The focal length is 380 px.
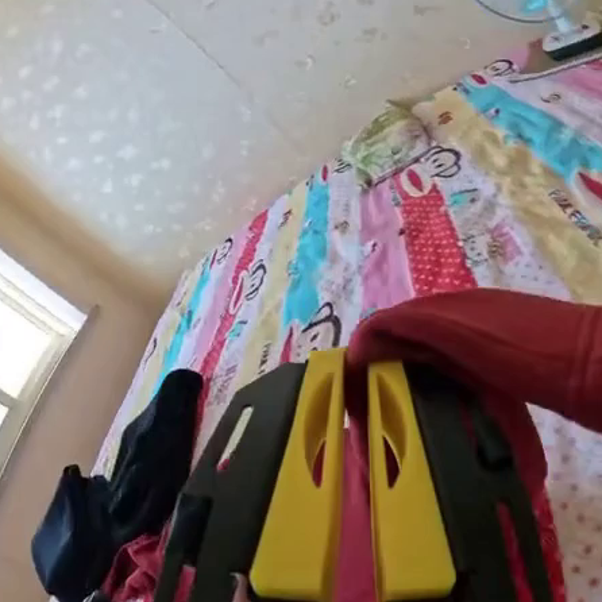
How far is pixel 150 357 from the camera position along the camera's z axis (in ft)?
4.714

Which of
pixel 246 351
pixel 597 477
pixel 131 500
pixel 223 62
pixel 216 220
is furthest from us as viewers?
pixel 216 220

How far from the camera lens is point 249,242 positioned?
145.2cm

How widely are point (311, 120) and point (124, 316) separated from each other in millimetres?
1360

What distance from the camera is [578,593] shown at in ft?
0.614

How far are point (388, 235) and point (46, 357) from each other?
6.007 ft

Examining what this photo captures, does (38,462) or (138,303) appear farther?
(138,303)

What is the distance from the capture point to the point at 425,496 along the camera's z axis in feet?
0.215

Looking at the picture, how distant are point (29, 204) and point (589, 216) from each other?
2351mm

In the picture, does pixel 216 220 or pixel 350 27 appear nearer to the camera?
pixel 350 27

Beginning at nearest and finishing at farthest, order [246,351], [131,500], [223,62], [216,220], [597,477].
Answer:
1. [597,477]
2. [131,500]
3. [246,351]
4. [223,62]
5. [216,220]

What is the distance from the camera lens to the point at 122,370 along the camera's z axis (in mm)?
1779

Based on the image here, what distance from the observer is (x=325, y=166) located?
1399 mm

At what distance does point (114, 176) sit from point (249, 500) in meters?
1.867

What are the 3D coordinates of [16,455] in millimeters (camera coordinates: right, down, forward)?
(-1232, 585, 1278)

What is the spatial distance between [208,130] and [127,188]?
0.504 m

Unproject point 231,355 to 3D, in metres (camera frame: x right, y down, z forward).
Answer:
(-0.171, 0.129, 0.908)

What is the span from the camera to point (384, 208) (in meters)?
0.880

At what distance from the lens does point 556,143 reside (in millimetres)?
593

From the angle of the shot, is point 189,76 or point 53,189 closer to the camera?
point 189,76

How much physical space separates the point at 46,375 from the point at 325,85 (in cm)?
171.3

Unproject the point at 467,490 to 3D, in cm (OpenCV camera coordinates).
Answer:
(3.3, 3.7, 6.4)

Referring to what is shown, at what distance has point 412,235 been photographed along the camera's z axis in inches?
28.14
